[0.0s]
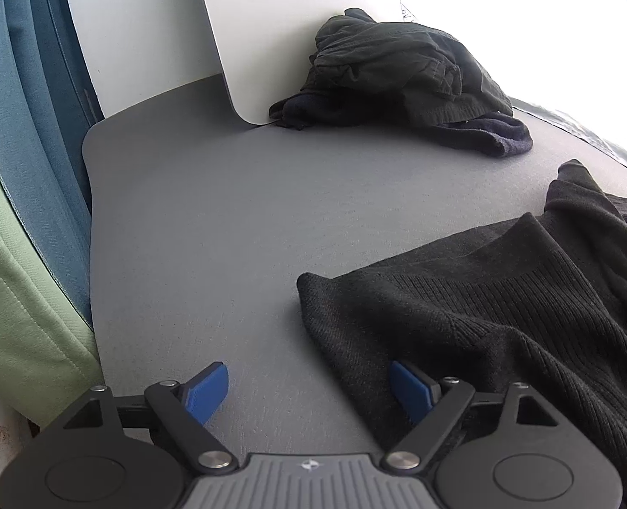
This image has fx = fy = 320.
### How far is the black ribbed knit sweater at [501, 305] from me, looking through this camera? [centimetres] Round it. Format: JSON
{"result_cm": 16}

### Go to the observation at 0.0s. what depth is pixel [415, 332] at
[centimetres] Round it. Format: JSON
{"result_cm": 15}

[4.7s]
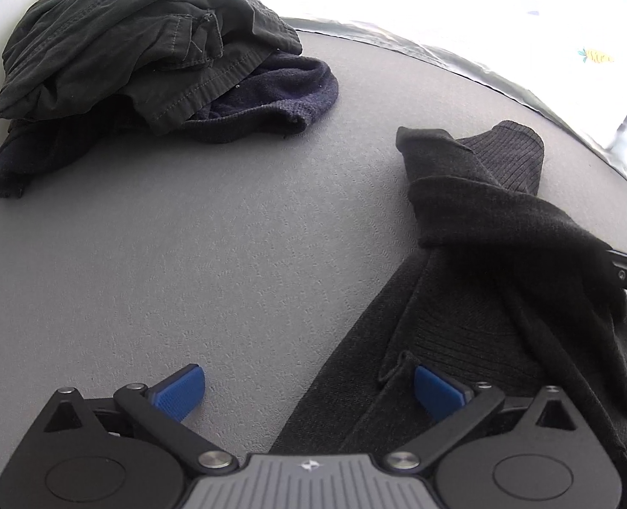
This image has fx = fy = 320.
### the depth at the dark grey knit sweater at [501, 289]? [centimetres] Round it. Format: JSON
{"result_cm": 16}

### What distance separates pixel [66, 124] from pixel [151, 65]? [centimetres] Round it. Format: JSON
{"result_cm": 11}

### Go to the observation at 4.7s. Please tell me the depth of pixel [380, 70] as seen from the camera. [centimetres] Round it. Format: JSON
{"result_cm": 35}

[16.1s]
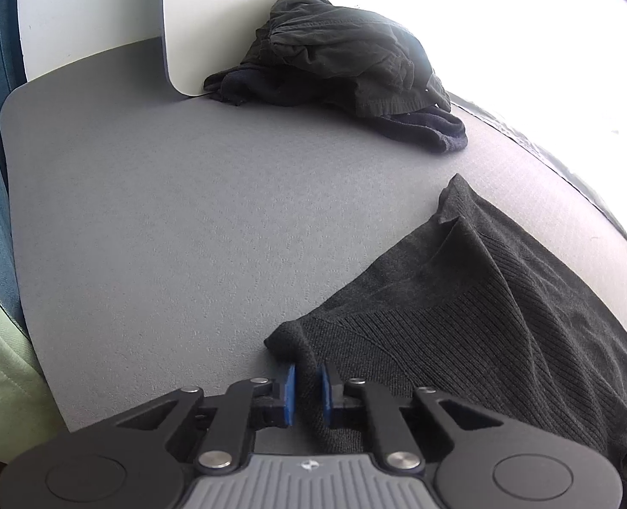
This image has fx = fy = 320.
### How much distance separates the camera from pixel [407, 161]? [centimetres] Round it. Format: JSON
{"result_cm": 35}

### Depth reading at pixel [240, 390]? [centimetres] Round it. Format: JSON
{"result_cm": 9}

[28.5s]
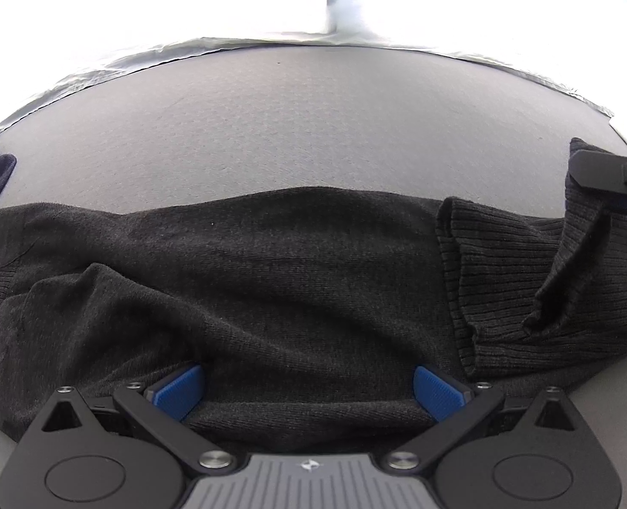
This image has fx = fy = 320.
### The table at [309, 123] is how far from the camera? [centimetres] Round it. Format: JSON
{"result_cm": 27}

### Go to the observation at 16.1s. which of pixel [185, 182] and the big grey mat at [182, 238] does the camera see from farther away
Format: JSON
{"result": "pixel [185, 182]"}

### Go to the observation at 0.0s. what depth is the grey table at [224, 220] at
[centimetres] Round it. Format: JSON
{"result_cm": 29}

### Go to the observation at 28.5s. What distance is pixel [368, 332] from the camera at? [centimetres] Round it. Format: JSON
{"result_cm": 14}

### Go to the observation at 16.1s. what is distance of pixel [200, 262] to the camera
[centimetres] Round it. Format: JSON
{"result_cm": 22}

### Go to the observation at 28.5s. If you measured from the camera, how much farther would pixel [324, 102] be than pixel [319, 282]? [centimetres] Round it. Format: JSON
{"result_cm": 14}

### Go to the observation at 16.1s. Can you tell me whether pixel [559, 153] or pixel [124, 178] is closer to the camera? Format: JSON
{"result": "pixel [124, 178]"}

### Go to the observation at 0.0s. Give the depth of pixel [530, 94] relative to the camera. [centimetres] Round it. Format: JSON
{"result_cm": 49}

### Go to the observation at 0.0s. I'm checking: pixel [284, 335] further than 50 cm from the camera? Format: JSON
{"result": false}

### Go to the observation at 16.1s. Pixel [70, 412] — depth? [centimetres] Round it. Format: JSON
{"result_cm": 13}

